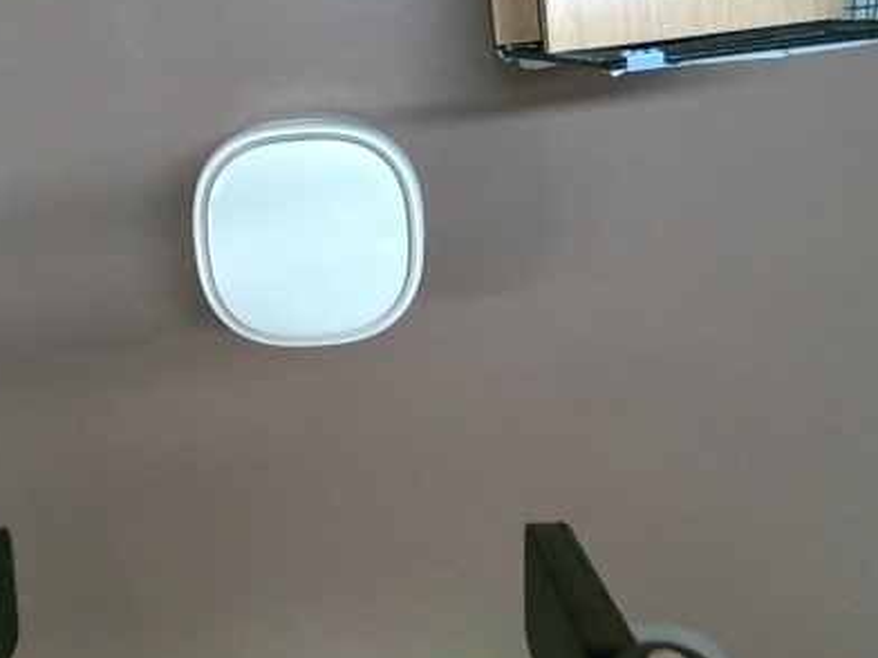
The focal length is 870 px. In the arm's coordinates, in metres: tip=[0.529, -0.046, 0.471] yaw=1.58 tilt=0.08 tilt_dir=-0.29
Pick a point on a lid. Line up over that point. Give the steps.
Lid: pixel (310, 202)
Going straight down, the gripper lands at: (331, 189)
Error right in the image ≈ -0.013 m
Error up in the image ≈ -0.007 m
Image right, in the arm's axes = (cos(yaw), sin(yaw)) = (cos(1.58), sin(1.58)) = (-0.009, 1.000)
Image up, in the arm's axes = (-sin(yaw), cos(yaw)) = (-1.000, -0.009)
Move = error right × image right + error up × image up = -0.013 × (-0.009, 1.000) + (-0.007) × (-1.000, -0.009) = (0.007, -0.013) m
New position = tip + move = (0.529, -0.046) + (0.007, -0.013) = (0.536, -0.059) m
Distance to move = √(0.007² + (-0.013)²) = 0.015 m
Already lined up (within 0.02 m)? 0.015 < 0.02, so yes
